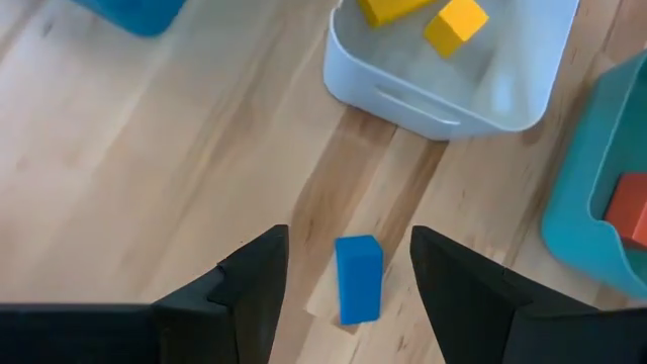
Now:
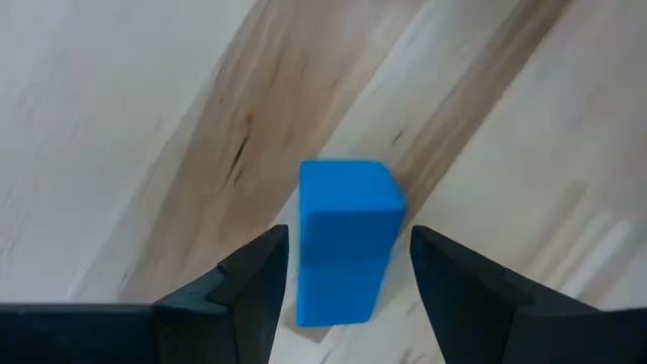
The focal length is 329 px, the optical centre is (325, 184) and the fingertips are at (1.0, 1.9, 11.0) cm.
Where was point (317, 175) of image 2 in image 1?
[343, 243]
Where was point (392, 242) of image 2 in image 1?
[381, 275]
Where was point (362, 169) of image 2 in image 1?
[363, 239]
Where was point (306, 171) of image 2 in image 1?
[338, 242]
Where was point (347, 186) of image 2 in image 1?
[358, 246]
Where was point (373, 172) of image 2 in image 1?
[368, 239]
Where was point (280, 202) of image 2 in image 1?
[327, 260]
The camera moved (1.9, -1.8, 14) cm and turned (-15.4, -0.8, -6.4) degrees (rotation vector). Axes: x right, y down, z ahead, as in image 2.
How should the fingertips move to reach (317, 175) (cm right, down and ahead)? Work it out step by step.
Same point in image 1: (343, 243)
Lens distortion: small
Corrected for the turn = (343, 243) rotated by (15.4, 0.8, 6.4) degrees = (346, 156)
Parallax in x = 346 - 317 = 29 px
Pixels from centre = 346 - 325 = 21 px
Depth = (focal length * move right - pixels from centre * move ahead) / parallax = (329 * 1.9 - 21 * 14) / 29 = (625.1 - 294) / 29 = 331.1 / 29 = 11.4 cm
Right of the camera = (x - centre x) * depth / focal length = (317 - 325) * 11.4 / 329 = -0.3 cm
Down from the camera = (y - centre y) * depth / focal length = (175 - 184) * 11.4 / 329 = -0.3 cm
Offset = (right, down, depth) - fingertips = (-0.3, -0.3, 11.4) - (1.0, 1.9, 11.0) = (-1.3, -2.2, 0.4) cm
Between the fingers? no
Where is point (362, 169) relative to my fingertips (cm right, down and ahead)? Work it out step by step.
Same point in image 1: (363, 239)
Lens distortion: small
Corrected for the turn = (363, 239) rotated by (15.4, 0.8, 6.4) degrees = (366, 154)
Parallax in y = 154 - 169 = -15 px
Pixels from centre = 154 - 184 = -30 px
Depth = (focal length * move down - pixels from centre * move ahead) / parallax = (329 * (-1.8) - (-30) * 14) / (-15) = (-592.2 - (-420)) / (-15) = -172.2 / (-15) = 11.5 cm
Right of the camera = (x - centre x) * depth / focal length = (362 - 325) * 11.5 / 329 = 1.3 cm
Down from the camera = (y - centre y) * depth / focal length = (169 - 184) * 11.5 / 329 = -0.5 cm
Offset = (right, down, depth) - fingertips = (1.3, -0.5, 11.5) - (1.0, 1.9, 11.0) = (0.3, -2.4, 0.5) cm
Between the fingers? no
